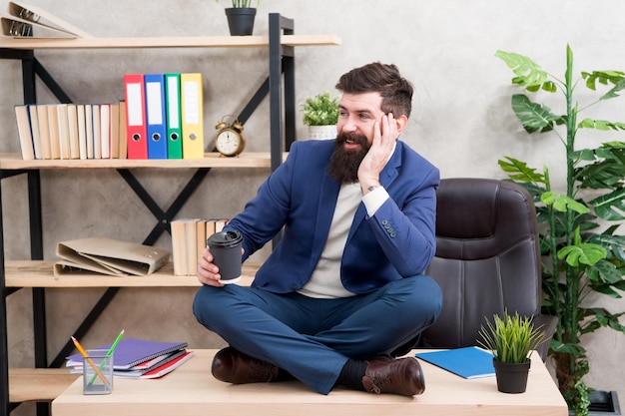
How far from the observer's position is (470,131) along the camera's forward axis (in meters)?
3.25

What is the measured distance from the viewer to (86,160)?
3066 millimetres

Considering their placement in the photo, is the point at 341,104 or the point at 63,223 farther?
the point at 63,223

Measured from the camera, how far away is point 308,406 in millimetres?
2143

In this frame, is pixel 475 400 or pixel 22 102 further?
pixel 22 102

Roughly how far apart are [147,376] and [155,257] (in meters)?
0.82

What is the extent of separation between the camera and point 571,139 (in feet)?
9.85

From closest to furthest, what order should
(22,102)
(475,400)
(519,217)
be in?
(475,400) < (519,217) < (22,102)

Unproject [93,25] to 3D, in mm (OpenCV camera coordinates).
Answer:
(-876, -731, 3332)

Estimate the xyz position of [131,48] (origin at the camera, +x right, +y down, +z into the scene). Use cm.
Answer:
(-72, -64, 332)

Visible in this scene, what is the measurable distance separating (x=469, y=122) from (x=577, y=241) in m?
0.63

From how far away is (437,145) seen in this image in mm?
3277

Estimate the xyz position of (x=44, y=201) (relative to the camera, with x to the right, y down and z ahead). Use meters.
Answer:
(-1.11, -0.03, 3.45)

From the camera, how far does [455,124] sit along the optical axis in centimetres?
326

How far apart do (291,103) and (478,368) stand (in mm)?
1360

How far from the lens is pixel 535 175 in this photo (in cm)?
301

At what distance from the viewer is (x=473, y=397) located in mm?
2150

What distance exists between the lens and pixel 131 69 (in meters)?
3.36

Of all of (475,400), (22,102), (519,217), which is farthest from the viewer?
(22,102)

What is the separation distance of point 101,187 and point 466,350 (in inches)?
66.0

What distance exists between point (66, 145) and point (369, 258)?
1314 mm

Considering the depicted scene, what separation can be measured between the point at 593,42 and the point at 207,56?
149 cm

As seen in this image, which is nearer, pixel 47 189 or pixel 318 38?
pixel 318 38
